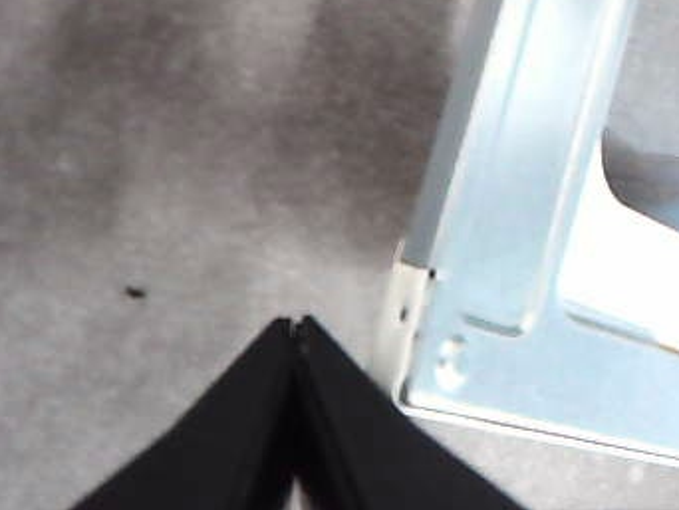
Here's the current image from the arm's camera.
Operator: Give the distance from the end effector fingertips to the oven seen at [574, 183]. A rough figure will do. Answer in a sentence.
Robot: The oven seen at [574, 183] lies roughly 5 cm from the fingertips.
